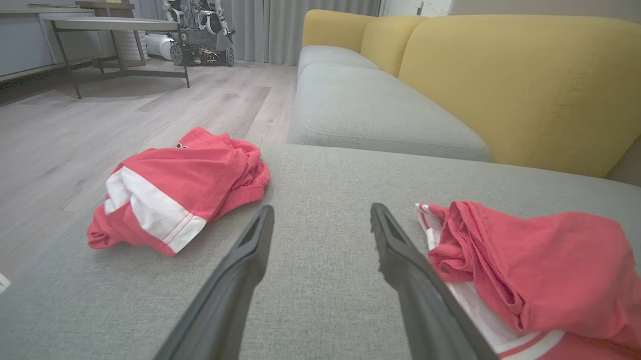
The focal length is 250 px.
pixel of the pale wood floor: (125, 114)
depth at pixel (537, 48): 60.6 centimeters
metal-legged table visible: yes
